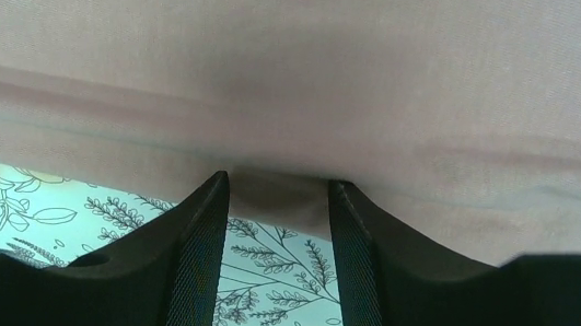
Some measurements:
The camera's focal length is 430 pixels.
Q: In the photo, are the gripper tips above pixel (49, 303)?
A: Yes.
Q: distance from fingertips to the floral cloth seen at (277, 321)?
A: The floral cloth seen at (277, 321) is 8.1 centimeters away.
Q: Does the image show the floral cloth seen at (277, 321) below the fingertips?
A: Yes.
